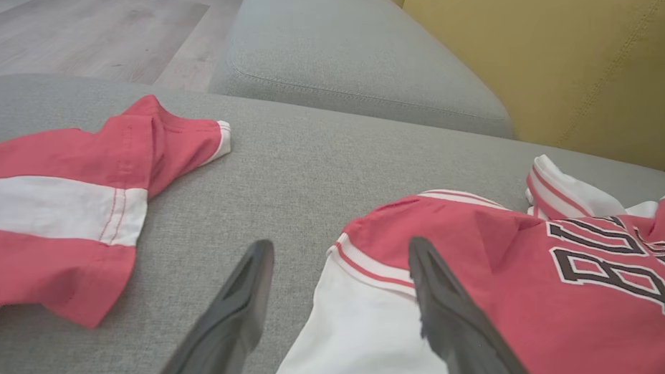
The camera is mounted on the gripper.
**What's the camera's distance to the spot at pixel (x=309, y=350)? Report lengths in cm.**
16.6 centimeters

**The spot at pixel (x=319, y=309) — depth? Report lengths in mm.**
183 millimeters

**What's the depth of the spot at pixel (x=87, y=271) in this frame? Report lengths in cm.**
15.1 centimeters

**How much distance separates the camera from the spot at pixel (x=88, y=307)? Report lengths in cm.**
15.1 centimeters

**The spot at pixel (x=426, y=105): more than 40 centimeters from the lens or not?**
yes

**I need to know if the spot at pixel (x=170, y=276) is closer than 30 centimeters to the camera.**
yes

